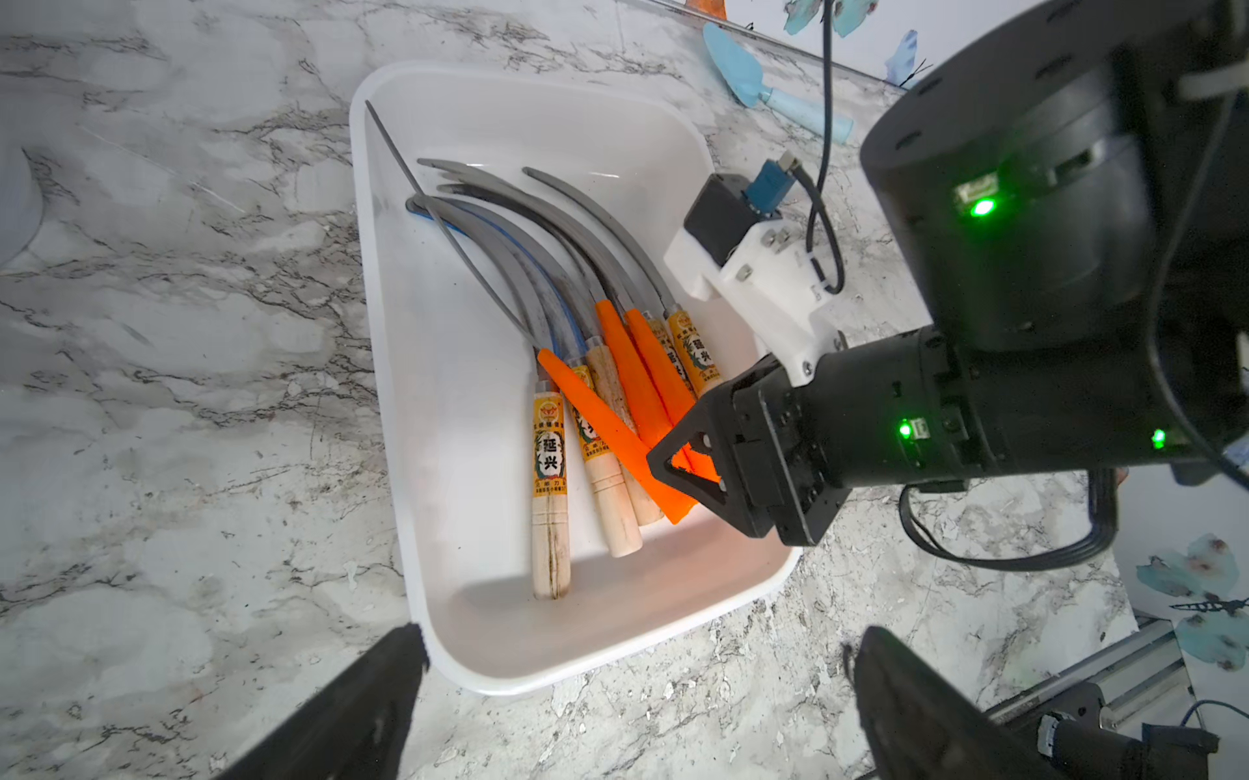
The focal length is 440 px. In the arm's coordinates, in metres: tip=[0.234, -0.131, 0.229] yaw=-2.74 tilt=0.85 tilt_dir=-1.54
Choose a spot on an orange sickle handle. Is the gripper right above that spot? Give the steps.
Orange sickle handle: pixel (622, 440)
Going straight down, the gripper lands at: (503, 578)
Offset right in the picture ≈ 0.068 m
Offset up in the picture ≈ 0.083 m
Picture right, in the arm's axes = (cos(yaw), sin(yaw)) = (cos(-2.74), sin(-2.74)) = (-0.920, -0.391)
Picture up, in the arm's axes = (-sin(yaw), cos(yaw)) = (0.391, -0.920)
Move = offset right × picture right + offset up × picture up = 0.068 × (-0.920, -0.391) + 0.083 × (0.391, -0.920) = (-0.030, -0.103) m
New position = tip + move = (0.234, -0.131) + (-0.030, -0.103) = (0.204, -0.234) m
Length of the move = √((-0.030)² + (-0.103)²) = 0.107 m
Lined up (within 0.02 m)? 0.107 ≥ 0.02, so no
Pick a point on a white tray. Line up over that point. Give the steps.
White tray: pixel (453, 364)
Going straight down, the gripper lands at: (503, 578)
Offset right in the picture ≈ -0.045 m
Offset up in the picture ≈ 0.133 m
Picture right, in the arm's axes = (cos(yaw), sin(yaw)) = (cos(-2.74), sin(-2.74)) = (-0.920, -0.391)
Picture up, in the arm's axes = (-sin(yaw), cos(yaw)) = (0.391, -0.920)
Move = offset right × picture right + offset up × picture up = -0.045 × (-0.920, -0.391) + 0.133 × (0.391, -0.920) = (0.093, -0.105) m
New position = tip + move = (0.234, -0.131) + (0.093, -0.105) = (0.327, -0.236) m
Length of the move = √(0.093² + (-0.105)²) = 0.140 m
Lined up already (within 0.02 m)? 0.140 ≥ 0.02, so no
